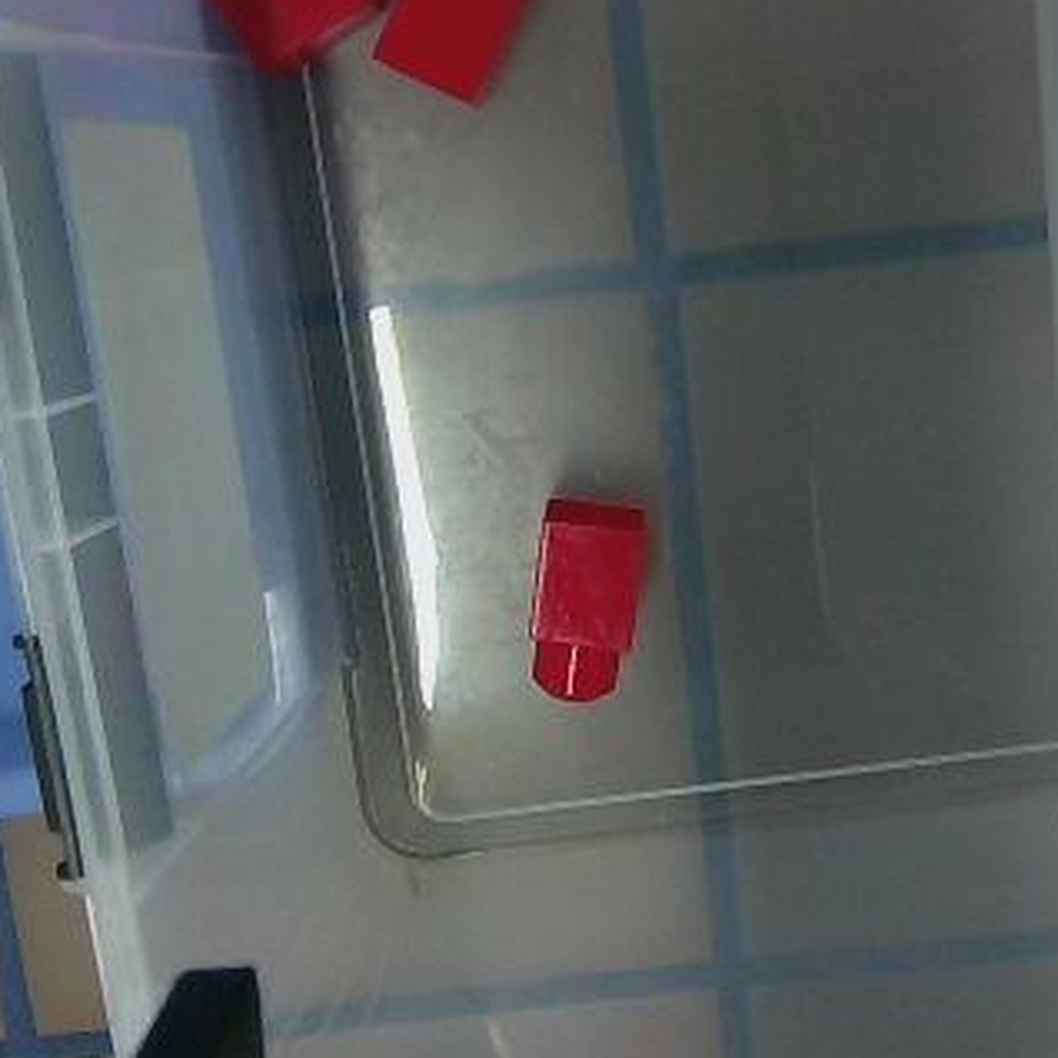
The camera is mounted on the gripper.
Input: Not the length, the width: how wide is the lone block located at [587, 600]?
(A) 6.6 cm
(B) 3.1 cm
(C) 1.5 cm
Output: B
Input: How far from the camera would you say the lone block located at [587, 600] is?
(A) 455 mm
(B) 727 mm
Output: A
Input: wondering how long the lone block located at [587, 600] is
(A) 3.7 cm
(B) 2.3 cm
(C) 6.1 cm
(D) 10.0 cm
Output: C
